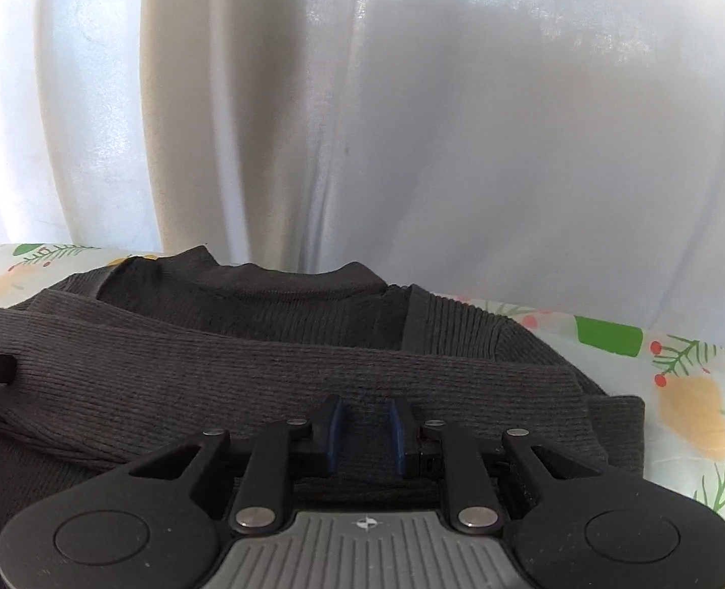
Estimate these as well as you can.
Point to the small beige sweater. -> I can't spot any small beige sweater.
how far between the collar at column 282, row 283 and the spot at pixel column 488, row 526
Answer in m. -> ~0.218m
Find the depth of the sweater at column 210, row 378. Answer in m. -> ~0.164m
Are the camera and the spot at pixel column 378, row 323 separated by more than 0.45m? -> no
